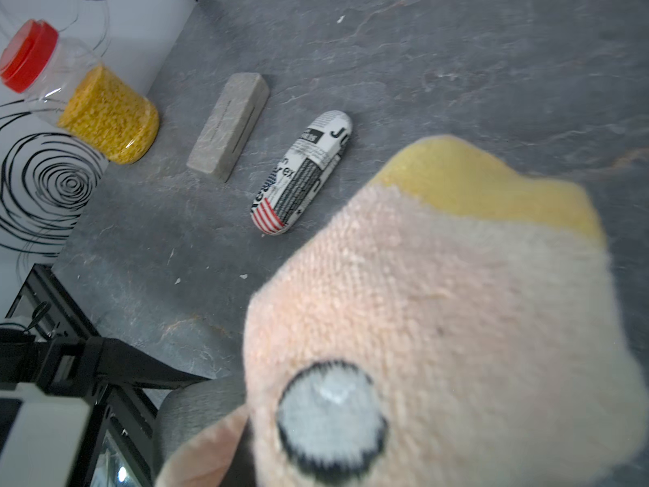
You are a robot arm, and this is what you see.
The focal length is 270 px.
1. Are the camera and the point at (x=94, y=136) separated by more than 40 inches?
No.
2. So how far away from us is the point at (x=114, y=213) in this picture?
I'd say 19.0 inches.
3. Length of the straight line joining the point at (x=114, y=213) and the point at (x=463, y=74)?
Straight line: 23.4 inches.
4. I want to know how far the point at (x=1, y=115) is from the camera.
Maybe 17.0 inches.
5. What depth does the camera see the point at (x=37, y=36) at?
It's about 13.4 inches away.
